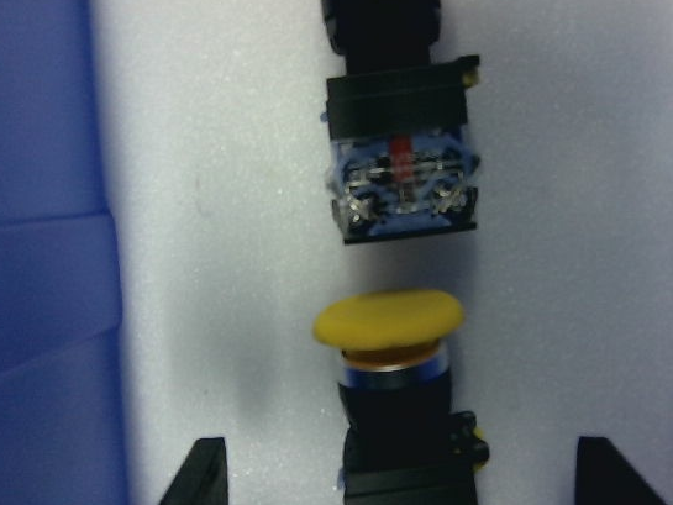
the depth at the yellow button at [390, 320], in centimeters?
Close to 14.4 cm.
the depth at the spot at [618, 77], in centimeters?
Close to 15.3 cm.
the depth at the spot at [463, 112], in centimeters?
Close to 13.0 cm.
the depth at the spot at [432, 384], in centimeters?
Close to 14.3 cm.
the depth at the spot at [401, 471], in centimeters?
Close to 14.4 cm.
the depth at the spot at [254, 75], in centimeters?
Close to 16.0 cm.
